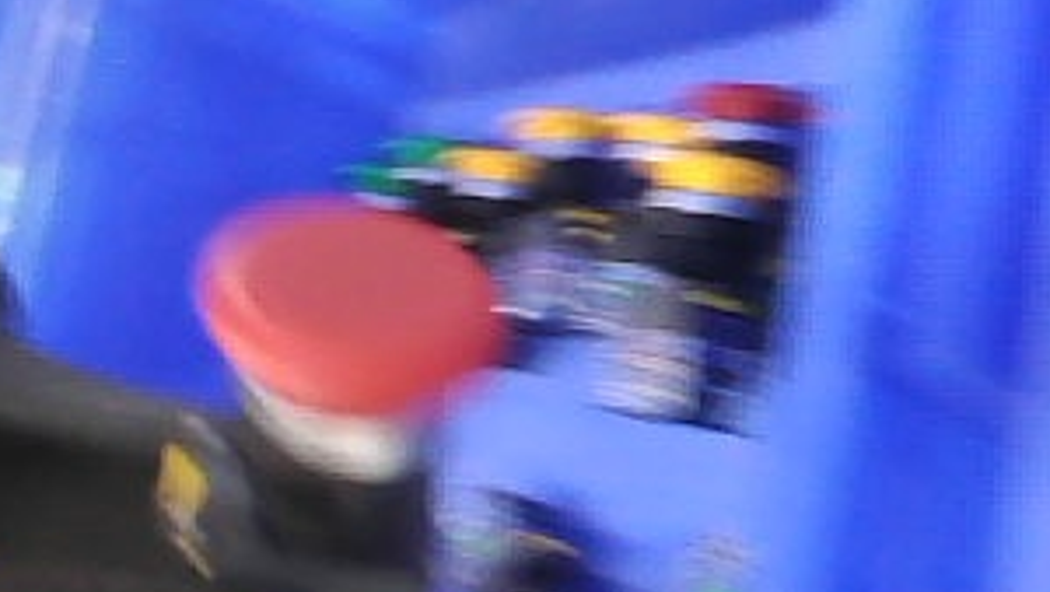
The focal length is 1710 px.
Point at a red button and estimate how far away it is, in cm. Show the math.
Pixel: (344, 310)
Opposite edges: (204, 308), (495, 308)
Apparent size = 495 - 204 = 291 px
Actual size ~ 3.6 cm
Distance from the camera = focal length * actual size / apparent size = 1710 * 3.6 / 291 = 21.2 cm
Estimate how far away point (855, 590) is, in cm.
27.5
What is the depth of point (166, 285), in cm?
67.3
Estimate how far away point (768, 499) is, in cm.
28.5
